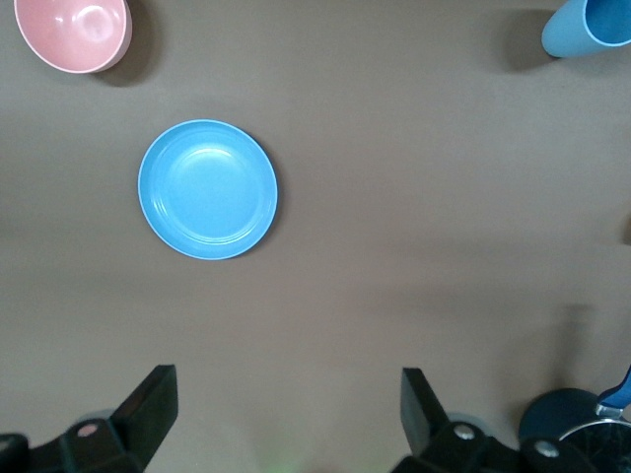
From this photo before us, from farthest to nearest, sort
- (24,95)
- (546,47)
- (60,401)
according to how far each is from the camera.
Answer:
1. (60,401)
2. (24,95)
3. (546,47)

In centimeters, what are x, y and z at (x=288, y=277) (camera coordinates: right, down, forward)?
(-4.6, 6.0, 58.8)

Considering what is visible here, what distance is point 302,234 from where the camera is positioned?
57.2 centimetres

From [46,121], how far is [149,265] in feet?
0.82

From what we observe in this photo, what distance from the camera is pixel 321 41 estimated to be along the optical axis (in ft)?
1.68

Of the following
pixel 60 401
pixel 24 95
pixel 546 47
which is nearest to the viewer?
pixel 546 47

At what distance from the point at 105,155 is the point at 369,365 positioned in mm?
517

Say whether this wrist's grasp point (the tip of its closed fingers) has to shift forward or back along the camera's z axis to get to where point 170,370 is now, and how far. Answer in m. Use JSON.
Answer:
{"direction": "back", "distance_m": 0.019}

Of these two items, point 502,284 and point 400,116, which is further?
point 502,284

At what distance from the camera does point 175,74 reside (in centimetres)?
52.5

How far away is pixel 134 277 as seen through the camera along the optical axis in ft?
1.95

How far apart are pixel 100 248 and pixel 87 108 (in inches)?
8.13

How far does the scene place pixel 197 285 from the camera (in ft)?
1.95

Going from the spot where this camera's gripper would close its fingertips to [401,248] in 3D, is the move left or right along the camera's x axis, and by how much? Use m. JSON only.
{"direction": "right", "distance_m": 0.136}

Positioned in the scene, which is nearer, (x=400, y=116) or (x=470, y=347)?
(x=400, y=116)

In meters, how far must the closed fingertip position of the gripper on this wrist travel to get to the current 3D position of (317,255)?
0.42

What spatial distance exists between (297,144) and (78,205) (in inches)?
13.53

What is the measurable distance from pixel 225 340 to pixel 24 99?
1.504 ft

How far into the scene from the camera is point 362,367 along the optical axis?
62.0 centimetres

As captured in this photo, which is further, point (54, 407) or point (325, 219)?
point (54, 407)

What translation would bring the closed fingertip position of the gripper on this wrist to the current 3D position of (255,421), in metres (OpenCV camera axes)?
(-0.096, 0.254, 0.486)

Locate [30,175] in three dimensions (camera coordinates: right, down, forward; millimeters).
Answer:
(-429, -93, 562)

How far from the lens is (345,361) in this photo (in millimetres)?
618

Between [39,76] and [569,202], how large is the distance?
2.549ft

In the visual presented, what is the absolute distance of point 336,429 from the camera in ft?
2.13

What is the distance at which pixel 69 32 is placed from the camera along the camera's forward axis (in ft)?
1.65

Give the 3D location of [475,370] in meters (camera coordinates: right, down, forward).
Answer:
(0.257, 0.215, 0.617)
